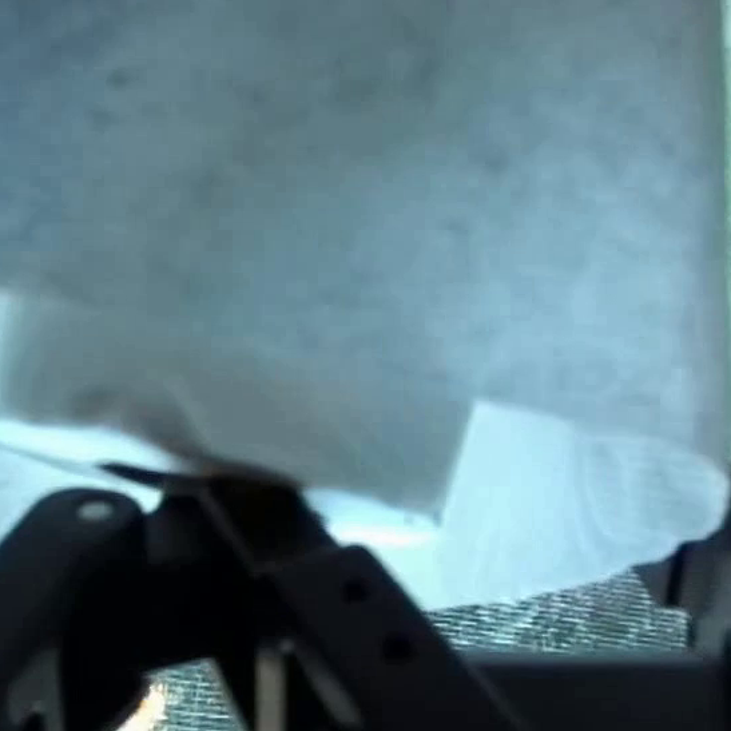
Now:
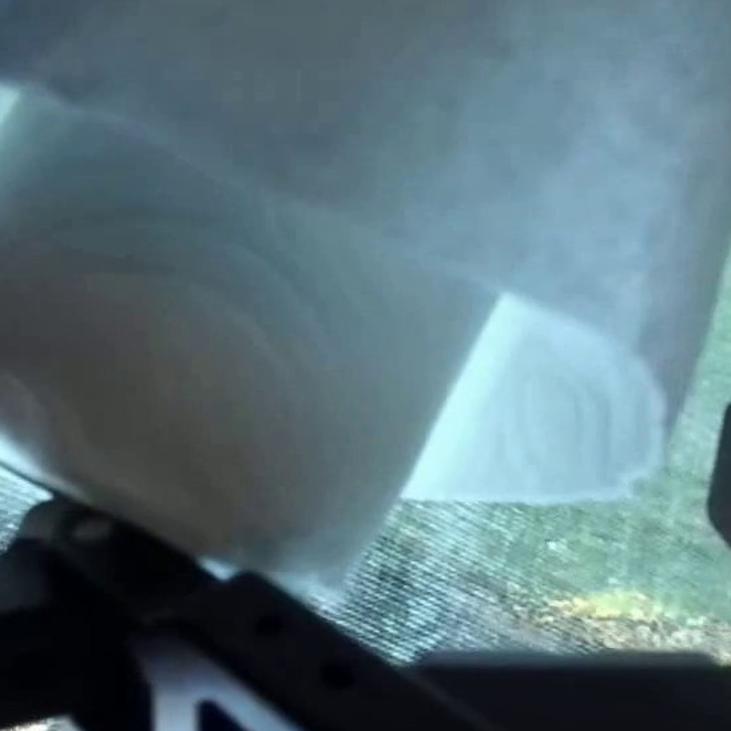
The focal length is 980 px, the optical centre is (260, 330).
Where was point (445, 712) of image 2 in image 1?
on the gripper
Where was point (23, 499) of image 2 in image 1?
hidden
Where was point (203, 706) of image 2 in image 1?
on the gripper
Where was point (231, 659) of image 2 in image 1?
on the gripper
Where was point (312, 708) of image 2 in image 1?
on the gripper
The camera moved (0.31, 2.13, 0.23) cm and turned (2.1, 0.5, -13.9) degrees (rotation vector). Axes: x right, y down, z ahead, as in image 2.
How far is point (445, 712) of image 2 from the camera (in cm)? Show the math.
Same point in image 1: it moves with the camera, so can't triangulate
Depth: about 7.7 cm
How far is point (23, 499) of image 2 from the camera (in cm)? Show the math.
Same point in image 1: hidden, so can't triangulate
Depth: about 23.5 cm
